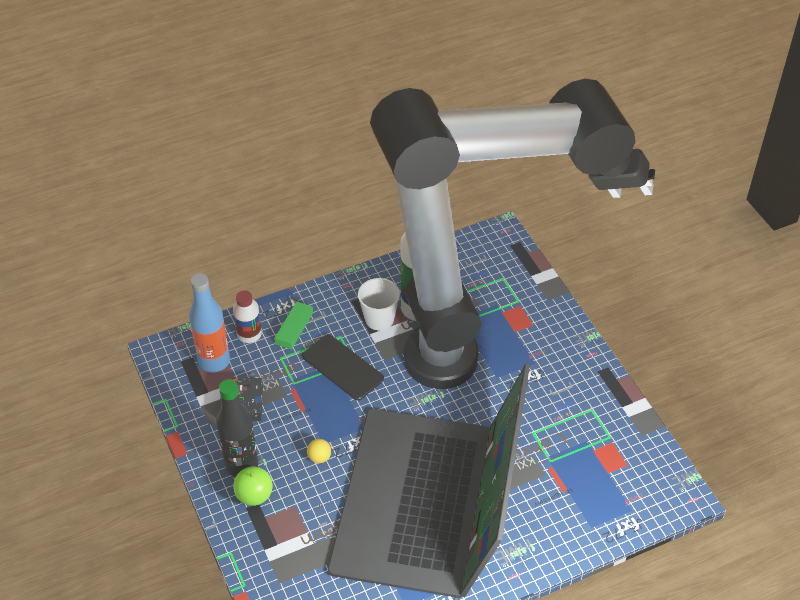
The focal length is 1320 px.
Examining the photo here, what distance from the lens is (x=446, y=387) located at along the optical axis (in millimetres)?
2430

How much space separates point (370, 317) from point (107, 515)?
1100mm

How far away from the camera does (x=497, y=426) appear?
2.292 meters

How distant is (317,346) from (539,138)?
669 millimetres

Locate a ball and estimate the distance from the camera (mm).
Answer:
[319,451], 2305 mm

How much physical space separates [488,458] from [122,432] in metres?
1.395

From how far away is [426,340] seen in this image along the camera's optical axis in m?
2.319

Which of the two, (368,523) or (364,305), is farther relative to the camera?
(364,305)

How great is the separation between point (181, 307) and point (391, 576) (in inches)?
64.49

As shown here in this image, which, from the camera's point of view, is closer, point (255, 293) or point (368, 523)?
point (368, 523)

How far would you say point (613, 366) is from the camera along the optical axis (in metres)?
2.471

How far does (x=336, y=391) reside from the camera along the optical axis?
2435mm

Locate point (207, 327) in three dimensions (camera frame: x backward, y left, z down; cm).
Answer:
(-236.1, 34.5, 4.9)

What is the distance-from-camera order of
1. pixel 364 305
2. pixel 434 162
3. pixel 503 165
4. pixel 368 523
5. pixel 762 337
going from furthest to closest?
1. pixel 503 165
2. pixel 762 337
3. pixel 364 305
4. pixel 368 523
5. pixel 434 162

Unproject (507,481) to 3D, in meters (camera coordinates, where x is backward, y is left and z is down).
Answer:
(-2.061, -0.168, 0.284)

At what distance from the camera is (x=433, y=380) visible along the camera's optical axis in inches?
95.10

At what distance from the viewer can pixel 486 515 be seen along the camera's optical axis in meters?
2.140

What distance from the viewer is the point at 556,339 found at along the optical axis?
2512 millimetres
